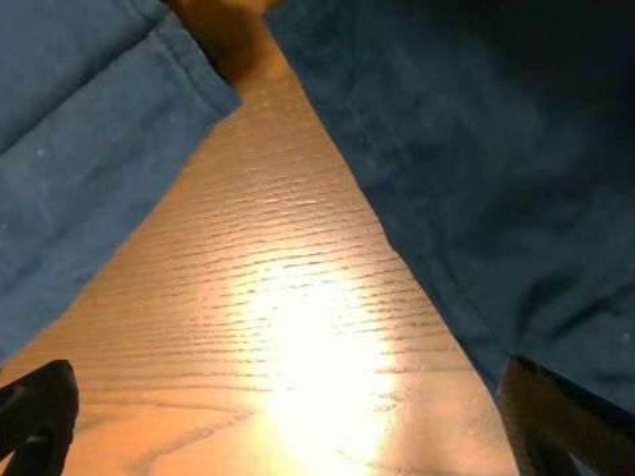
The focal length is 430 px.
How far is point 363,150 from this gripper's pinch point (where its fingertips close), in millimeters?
130

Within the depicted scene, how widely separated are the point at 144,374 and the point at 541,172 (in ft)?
0.791

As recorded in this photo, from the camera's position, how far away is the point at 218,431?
0.868ft

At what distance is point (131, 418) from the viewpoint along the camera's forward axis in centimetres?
27.3

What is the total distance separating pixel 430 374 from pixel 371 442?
0.187 ft

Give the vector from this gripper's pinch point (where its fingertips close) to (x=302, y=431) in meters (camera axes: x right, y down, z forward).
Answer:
(-0.002, 0.081, 0.160)

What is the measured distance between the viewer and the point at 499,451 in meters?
0.240

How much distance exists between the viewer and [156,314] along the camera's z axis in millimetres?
244

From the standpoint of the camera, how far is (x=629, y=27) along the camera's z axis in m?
0.160

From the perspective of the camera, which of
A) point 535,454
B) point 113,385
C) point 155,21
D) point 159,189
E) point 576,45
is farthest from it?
point 113,385

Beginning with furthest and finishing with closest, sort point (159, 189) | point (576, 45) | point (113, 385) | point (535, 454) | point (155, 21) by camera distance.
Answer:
point (113, 385), point (159, 189), point (155, 21), point (576, 45), point (535, 454)

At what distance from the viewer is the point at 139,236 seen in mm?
230

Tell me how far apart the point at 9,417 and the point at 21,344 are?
0.774ft

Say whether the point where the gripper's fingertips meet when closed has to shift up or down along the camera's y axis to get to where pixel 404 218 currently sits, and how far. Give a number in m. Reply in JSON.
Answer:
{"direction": "up", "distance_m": 0.043}

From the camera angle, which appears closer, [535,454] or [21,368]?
[535,454]

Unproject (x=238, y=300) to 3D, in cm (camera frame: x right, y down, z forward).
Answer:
(-4.4, 3.5, 23.4)

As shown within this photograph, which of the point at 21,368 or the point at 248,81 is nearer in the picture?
the point at 248,81

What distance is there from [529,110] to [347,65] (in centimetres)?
7.6

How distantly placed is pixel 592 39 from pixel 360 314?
151 millimetres

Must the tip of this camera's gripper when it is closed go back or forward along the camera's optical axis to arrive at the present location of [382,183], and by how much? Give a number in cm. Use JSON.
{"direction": "forward", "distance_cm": 10.6}

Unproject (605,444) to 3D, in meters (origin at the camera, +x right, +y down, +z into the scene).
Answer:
(0.043, 0.031, 0.068)

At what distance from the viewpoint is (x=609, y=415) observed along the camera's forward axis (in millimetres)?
73

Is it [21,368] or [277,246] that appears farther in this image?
[21,368]

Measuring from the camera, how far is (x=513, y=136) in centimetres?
18.0

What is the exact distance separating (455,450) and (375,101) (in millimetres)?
193

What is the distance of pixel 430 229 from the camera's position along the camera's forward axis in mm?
202

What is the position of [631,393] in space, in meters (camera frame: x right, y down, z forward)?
(0.137, 0.068, 0.198)
